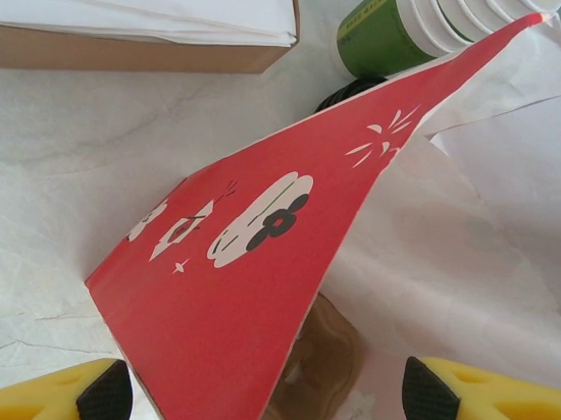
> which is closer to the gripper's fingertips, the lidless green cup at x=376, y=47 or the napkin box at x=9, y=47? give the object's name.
the napkin box
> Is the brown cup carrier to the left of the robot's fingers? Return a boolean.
false
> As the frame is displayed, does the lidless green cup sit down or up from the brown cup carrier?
up
